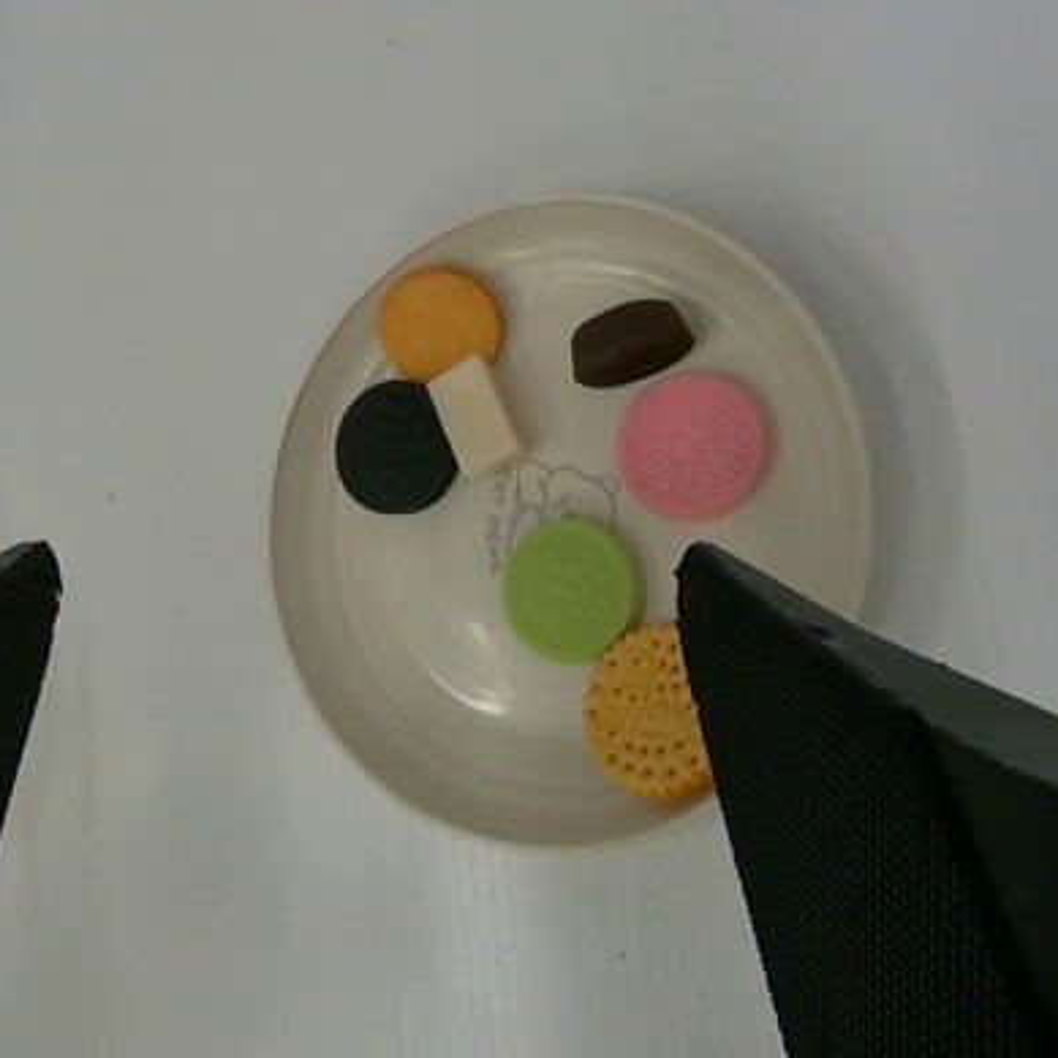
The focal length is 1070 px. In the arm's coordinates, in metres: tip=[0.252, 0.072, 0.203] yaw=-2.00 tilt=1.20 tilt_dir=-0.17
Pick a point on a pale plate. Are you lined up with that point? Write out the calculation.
Pale plate: pixel (333, 651)
Going straight down, the gripper lands at: (742, 622)
Gap right in the picture ≈ -0.135 m
Gap up in the picture ≈ -0.007 m
Picture right, in the arm's axes = (cos(yaw), sin(yaw)) = (cos(-2.00), sin(-2.00)) = (-0.416, -0.909)
Picture up, in the arm's axes = (-sin(yaw), cos(yaw)) = (0.909, -0.416)
Move = gap right · picture right + gap up · picture up = -0.135 · (-0.416, -0.909) + (-0.007) · (0.909, -0.416) = (0.050, 0.126) m
Goal = tip + move = (0.252, 0.072) + (0.050, 0.126) = (0.302, 0.198) m
Distance to move = √(0.050² + 0.126²) = 0.136 m
Lined up (within 0.02 m)? 0.136 ≥ 0.02, so no
